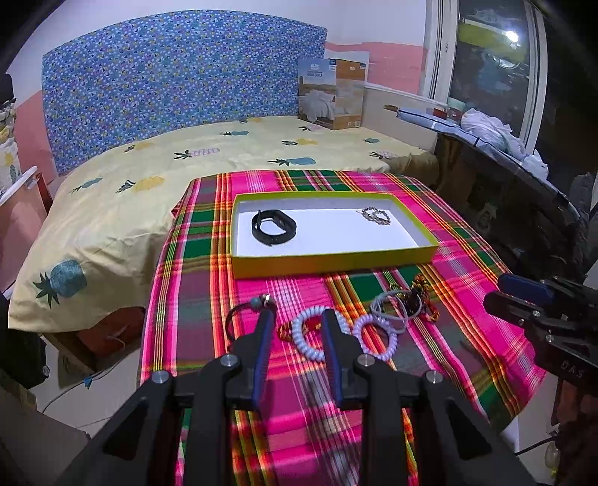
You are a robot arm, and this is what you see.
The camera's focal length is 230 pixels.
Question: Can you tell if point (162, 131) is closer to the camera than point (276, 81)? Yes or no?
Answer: yes

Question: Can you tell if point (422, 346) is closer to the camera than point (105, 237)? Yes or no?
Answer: yes

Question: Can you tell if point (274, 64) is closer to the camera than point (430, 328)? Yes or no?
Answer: no

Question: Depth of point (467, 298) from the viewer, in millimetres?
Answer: 253 mm

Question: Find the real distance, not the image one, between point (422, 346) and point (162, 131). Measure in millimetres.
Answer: 1517 mm

